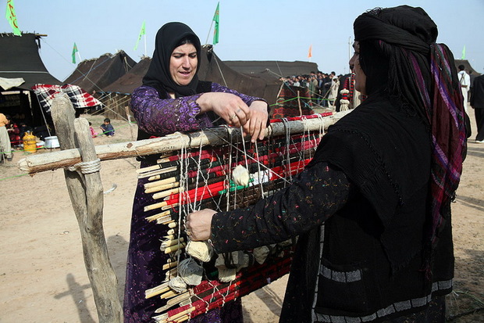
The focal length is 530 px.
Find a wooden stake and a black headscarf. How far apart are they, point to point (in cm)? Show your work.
Wooden stake: at (88, 209), depth ≈ 196.8 cm
Black headscarf: at (419, 92), depth ≈ 170.3 cm
Difference in the image plane ≈ 121.4 cm
Depth difference = 196.8 - 170.3 = 26.5 cm
Distance = √(difference in the image plane² + depth difference²) = √(121.4² + 26.5²) = 124.3 cm
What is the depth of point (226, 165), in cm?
224.9
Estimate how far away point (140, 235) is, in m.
2.33
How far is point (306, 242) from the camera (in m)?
1.86
